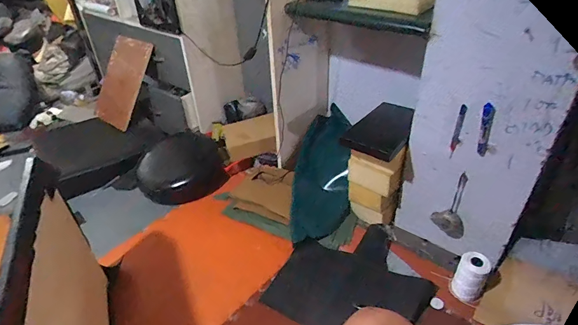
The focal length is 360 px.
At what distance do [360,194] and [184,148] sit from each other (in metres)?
0.780

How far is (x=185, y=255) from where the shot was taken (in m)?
1.129

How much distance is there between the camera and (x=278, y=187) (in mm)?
1289

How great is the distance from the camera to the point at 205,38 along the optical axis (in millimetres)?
1414

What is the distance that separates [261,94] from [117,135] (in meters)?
0.673

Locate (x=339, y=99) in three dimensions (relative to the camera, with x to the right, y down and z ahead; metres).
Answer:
(0.192, -0.241, 1.371)

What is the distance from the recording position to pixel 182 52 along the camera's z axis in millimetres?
1422

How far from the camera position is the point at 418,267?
1035 millimetres

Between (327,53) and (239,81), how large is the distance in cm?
50.7

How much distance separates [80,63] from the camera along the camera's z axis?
2008 millimetres

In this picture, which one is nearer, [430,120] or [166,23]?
[430,120]

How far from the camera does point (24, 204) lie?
63.5 centimetres

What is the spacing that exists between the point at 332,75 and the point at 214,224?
0.670 meters

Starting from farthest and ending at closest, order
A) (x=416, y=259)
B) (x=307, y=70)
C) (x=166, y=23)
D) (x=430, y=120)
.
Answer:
1. (x=166, y=23)
2. (x=307, y=70)
3. (x=416, y=259)
4. (x=430, y=120)

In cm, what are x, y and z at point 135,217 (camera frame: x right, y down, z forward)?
(-56.2, 19.9, 130.3)

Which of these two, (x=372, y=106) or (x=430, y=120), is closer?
(x=430, y=120)

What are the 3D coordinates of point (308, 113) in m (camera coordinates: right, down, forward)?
(0.070, -0.181, 1.321)

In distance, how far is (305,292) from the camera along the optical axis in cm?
101.7

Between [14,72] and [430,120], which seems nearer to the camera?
[430,120]

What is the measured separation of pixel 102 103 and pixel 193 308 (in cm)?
106.6

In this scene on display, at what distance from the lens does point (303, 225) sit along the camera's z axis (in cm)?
117.3

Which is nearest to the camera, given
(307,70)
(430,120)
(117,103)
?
(430,120)

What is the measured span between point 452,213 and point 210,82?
105.5cm
